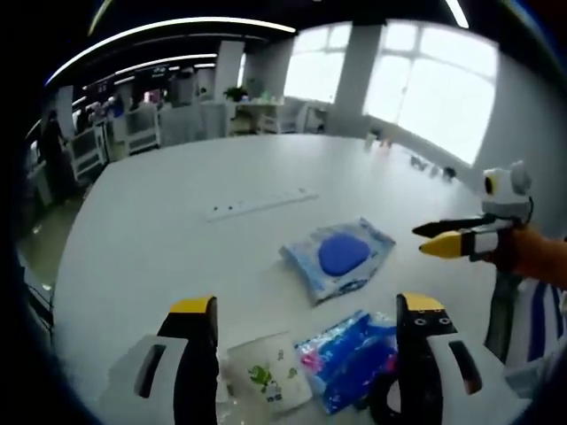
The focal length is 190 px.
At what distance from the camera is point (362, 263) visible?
0.33m

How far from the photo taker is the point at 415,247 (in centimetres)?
40.1

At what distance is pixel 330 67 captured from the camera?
252.2cm

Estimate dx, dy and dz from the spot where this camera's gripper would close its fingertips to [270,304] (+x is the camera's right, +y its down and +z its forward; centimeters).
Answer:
(-4.1, 7.2, 12.3)

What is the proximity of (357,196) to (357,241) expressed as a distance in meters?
0.22

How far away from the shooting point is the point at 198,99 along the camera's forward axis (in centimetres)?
179.3

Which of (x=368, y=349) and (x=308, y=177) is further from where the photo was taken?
(x=308, y=177)

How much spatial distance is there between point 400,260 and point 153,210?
1.869 feet

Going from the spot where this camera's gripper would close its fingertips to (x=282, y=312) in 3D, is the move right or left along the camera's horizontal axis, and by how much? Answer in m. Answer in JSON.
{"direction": "left", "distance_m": 0.024}

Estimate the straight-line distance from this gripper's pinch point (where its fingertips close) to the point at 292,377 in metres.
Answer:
0.10

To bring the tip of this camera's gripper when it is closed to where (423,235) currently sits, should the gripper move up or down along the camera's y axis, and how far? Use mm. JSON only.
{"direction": "up", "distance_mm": 25}

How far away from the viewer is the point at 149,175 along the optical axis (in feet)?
1.49

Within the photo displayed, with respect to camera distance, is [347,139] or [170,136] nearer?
[170,136]

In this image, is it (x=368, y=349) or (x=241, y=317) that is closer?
(x=368, y=349)

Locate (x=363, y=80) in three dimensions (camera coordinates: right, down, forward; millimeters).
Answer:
(931, -2062, 2142)

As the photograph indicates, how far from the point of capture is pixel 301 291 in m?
0.27

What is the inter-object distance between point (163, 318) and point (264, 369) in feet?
0.55

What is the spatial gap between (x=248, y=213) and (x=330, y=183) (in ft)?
0.95

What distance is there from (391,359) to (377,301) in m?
0.11

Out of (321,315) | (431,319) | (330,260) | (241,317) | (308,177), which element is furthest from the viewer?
(308,177)

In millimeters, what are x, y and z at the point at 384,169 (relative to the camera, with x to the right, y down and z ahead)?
(394, -232, 817)

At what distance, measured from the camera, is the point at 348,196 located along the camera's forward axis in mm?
535

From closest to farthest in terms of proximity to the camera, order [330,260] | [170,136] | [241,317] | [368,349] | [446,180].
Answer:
1. [368,349]
2. [241,317]
3. [330,260]
4. [170,136]
5. [446,180]

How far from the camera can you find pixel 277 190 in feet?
1.60

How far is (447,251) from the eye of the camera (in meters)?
0.15

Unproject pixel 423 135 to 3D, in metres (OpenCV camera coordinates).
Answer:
(1.520, -1.022, 1.810)

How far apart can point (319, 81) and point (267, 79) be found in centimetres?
211.2
